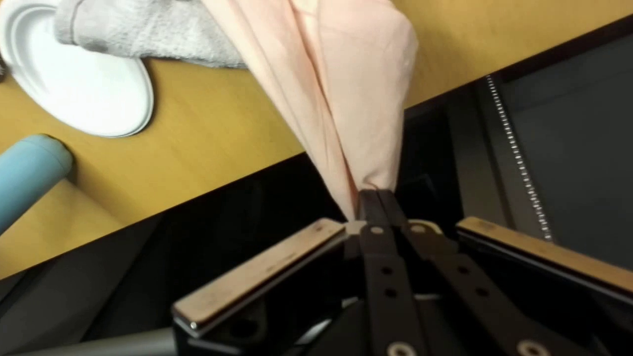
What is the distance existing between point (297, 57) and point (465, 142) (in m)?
0.250

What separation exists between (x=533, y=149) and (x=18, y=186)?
58.5cm

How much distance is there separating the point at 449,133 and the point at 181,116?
0.306 metres

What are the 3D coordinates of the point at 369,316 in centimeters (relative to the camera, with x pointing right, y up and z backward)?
(1.2, -3.0, -7.9)

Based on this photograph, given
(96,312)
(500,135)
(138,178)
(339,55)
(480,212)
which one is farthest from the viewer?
(96,312)

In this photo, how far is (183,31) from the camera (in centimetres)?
29.9

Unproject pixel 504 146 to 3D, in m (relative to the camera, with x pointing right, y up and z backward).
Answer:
(0.166, 0.028, -0.322)

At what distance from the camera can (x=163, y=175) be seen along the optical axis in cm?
50.1

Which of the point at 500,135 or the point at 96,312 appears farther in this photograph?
the point at 96,312

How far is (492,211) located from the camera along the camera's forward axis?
0.941 ft

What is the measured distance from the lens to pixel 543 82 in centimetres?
32.4

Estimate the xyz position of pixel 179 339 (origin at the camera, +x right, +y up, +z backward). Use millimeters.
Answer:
(-30, -36, -80)

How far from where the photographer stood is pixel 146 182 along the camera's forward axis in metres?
0.517

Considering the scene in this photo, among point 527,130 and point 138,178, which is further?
point 138,178

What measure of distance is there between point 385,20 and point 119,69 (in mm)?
341

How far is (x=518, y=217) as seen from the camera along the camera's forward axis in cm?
26.9

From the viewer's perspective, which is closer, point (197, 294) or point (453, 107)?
point (197, 294)

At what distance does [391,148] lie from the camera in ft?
0.576

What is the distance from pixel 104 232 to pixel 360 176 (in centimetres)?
59.9

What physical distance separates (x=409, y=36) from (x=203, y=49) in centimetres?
20.0

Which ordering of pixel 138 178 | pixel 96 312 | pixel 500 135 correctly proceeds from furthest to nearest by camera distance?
pixel 96 312 > pixel 138 178 > pixel 500 135

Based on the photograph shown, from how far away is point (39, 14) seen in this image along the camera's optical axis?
0.370 m

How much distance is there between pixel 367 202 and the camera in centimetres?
15.7
